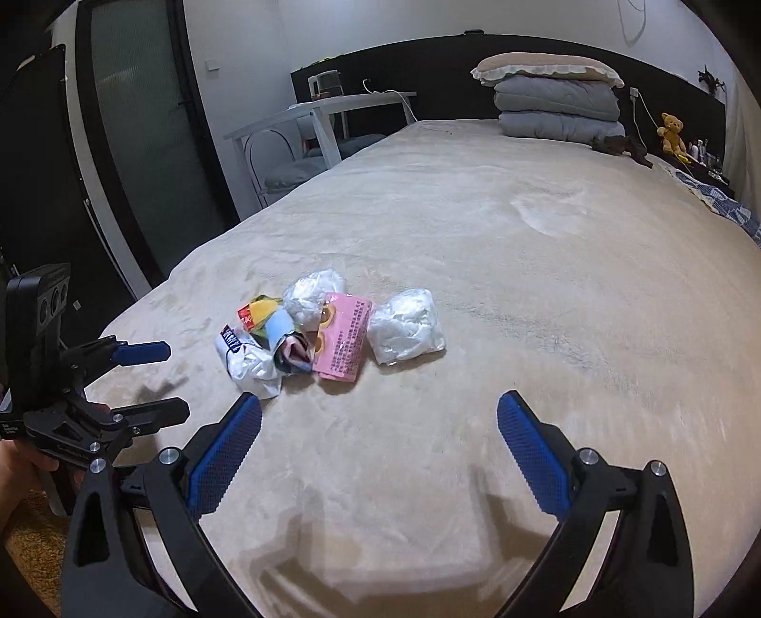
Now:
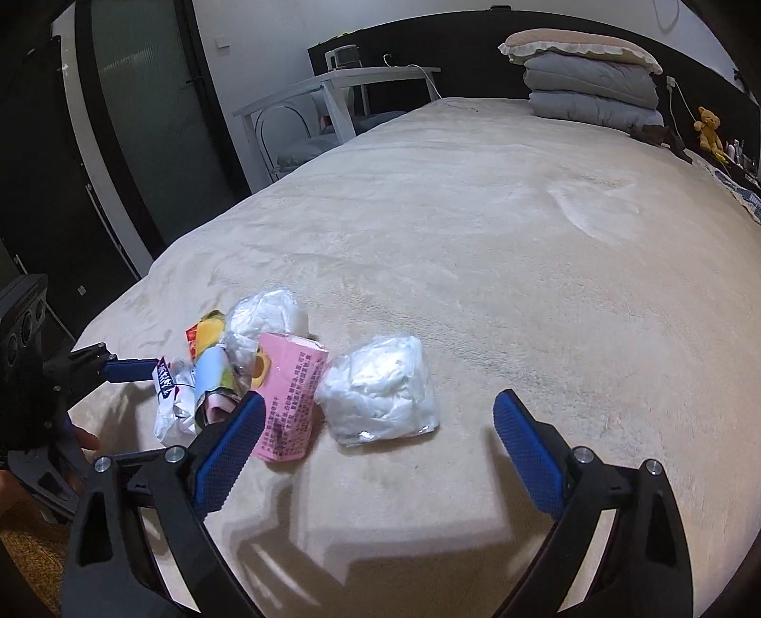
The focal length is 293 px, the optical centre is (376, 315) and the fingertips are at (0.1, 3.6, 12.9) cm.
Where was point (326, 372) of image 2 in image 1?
[373, 315]
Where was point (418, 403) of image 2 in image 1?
[433, 327]
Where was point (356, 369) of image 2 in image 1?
[395, 307]
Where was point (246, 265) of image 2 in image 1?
[281, 263]
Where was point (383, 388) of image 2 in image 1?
[413, 316]
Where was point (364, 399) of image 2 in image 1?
[402, 323]
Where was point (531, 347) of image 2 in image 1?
[499, 299]
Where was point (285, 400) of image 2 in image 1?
[348, 332]
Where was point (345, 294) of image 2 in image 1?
[369, 277]
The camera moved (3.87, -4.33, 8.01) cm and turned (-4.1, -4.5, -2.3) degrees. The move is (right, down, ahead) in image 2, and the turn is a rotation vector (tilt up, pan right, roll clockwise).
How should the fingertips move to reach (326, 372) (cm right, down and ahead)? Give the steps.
Same point in image 1: (373, 315)
Lens distortion: small
With the camera's turn undone = (373, 315) rotated by (4.1, 4.5, 2.3) degrees = (396, 294)
Disparity in y = 294 - 372 = -78 px
Pixels from centre = 294 - 315 = -21 px
Depth = (focal length · move down - pixels from centre · move ahead) / disparity = (293 · (-4.33) - (-21) · 8.01) / (-78) = (-1268.69 - (-168.21)) / (-78) = -1100.48 / (-78) = 14.1 cm
Right of the camera = (x - centre x) · depth / focal length = (326 - 376) · 14.1 / 293 = -2.4 cm
Down from the camera = (y - centre y) · depth / focal length = (372 - 315) · 14.1 / 293 = 2.7 cm
From the fingertips = (right, down, depth) - fingertips = (-2.4, 2.7, 14.1) - (0.1, 3.6, 12.9) = (-2.5, -0.9, 1.2) cm
Is that point where the fingertips would close? maybe
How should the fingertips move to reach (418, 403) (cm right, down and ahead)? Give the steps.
Same point in image 1: (433, 327)
Lens distortion: small
With the camera's turn undone = (433, 327) rotated by (4.1, 4.5, 2.3) degrees = (457, 309)
Disparity in y = 309 - 403 = -94 px
Pixels from centre = 309 - 315 = -6 px
Depth = (focal length · move down - pixels from centre · move ahead) / disparity = (293 · (-4.33) - (-6) · 8.01) / (-94) = (-1268.69 - (-48.06)) / (-94) = -1220.63 / (-94) = 13.0 cm
Right of the camera ≈ 1.9 cm
Down from the camera ≈ 4.1 cm
From the fingertips = (right, down, depth) - fingertips = (1.9, 4.1, 13.0) - (0.1, 3.6, 12.9) = (1.8, 0.5, 0.1) cm
Is that point where the fingertips would close? yes
